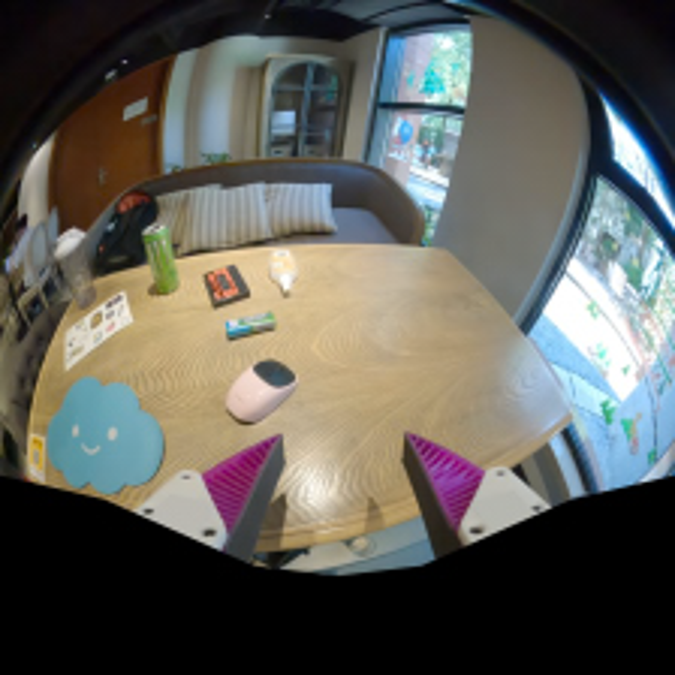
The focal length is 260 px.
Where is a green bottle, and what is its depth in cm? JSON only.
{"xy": [161, 257], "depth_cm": 42.1}
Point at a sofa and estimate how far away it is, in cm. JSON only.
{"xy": [360, 224], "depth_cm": 126.5}
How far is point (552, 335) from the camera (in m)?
1.13
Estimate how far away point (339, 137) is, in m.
2.13
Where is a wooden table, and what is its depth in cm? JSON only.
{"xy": [393, 348], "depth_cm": 43.9}
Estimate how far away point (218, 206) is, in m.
1.09
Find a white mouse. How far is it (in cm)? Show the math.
Location: (263, 387)
Edge pixels: (241, 373), (275, 407)
Size in pixels = sqrt((275 - 241)^2 + (407 - 373)^2) = 48 px
Physical size ≈ 6.2 cm
Depth = focal length * physical size / size in pixels = 260 * 6.2 / 48 = 33.6 cm
